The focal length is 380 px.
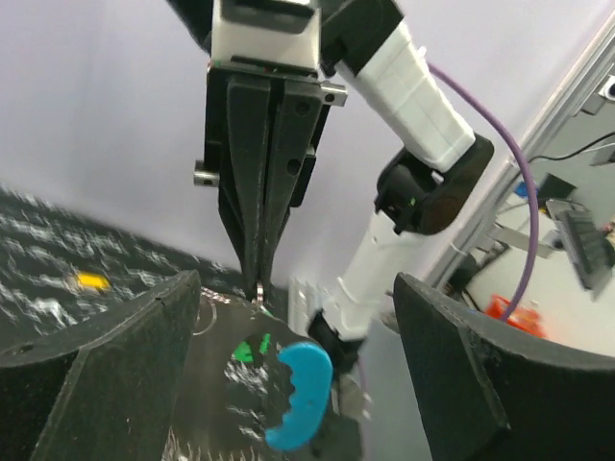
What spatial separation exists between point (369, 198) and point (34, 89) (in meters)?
0.679

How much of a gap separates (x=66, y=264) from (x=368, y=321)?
1.674 ft

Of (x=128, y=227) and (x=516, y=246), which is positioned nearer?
(x=128, y=227)

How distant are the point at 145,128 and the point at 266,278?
2.021ft

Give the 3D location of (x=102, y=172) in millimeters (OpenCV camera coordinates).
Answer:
(-403, -125, 760)

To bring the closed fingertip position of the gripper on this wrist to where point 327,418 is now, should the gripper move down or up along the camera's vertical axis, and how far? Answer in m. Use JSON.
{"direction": "down", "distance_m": 0.278}

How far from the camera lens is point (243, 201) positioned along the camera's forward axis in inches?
8.45

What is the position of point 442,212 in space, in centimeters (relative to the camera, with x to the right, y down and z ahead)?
(17.1, -2.5, 45.3)

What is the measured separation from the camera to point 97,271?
653 millimetres

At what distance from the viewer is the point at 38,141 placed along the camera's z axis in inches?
28.94

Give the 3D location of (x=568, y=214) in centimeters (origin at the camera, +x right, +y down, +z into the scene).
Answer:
(49.9, -3.5, 69.3)

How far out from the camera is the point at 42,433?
0.063 meters

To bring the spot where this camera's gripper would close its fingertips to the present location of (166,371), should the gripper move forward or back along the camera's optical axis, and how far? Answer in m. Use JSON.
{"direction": "back", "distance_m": 0.034}

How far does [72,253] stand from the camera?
0.663m

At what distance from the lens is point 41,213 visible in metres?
0.714

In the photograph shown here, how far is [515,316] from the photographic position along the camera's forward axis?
2.468 meters

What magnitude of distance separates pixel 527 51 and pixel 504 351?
0.784 metres

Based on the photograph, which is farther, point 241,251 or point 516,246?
point 516,246

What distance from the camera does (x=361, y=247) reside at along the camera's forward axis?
0.530 meters

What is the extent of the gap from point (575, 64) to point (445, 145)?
19.17 inches

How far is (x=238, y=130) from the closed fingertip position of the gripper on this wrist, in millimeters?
97

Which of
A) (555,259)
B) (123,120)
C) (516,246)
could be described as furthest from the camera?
(555,259)

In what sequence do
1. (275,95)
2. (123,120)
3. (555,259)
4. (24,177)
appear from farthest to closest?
(555,259)
(24,177)
(123,120)
(275,95)

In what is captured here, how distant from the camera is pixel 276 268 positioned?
0.881 metres

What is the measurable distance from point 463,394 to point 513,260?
10.815ft

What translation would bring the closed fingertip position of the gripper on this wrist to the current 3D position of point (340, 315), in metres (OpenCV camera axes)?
(0.060, 0.101, 0.399)

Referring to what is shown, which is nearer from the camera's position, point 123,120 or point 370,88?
point 370,88
